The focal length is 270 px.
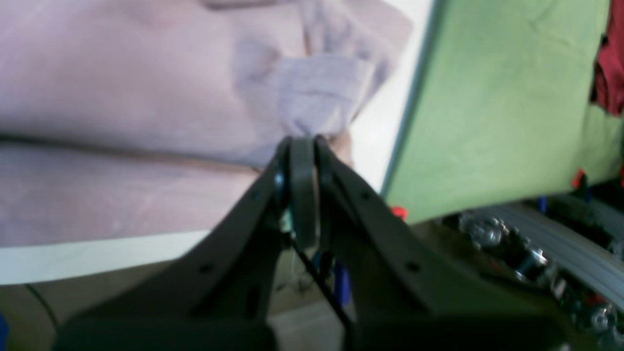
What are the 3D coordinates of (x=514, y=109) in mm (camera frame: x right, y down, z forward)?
(229, -75, 301)

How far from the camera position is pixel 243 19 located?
5.44 inches

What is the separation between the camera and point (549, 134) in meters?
0.373

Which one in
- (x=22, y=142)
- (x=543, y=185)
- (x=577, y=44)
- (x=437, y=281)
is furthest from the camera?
(x=543, y=185)

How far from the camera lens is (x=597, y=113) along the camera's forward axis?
1.387 feet

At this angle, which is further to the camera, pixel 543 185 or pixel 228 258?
pixel 543 185

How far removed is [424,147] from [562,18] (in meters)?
0.203

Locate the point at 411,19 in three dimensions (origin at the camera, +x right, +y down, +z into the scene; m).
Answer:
(0.068, -0.109, 0.185)

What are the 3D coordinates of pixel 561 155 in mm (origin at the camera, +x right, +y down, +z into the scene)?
(405, -33, 430)

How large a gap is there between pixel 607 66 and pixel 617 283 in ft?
1.378

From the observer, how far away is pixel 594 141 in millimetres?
467

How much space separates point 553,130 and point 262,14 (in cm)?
43.6

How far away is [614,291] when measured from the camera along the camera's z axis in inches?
19.66

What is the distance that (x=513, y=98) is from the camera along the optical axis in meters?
0.291

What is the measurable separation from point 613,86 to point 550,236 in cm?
31.8

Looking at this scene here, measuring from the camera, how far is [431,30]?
0.641ft

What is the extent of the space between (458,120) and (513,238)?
51.4 cm

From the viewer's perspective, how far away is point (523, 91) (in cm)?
29.4

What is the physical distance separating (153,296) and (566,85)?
1.557 ft

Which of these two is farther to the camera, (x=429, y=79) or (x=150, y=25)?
(x=429, y=79)

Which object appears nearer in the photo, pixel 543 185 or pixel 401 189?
pixel 401 189

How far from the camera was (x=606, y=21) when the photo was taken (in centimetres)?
31.2

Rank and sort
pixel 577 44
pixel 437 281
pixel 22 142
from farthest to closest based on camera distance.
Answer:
pixel 577 44, pixel 22 142, pixel 437 281
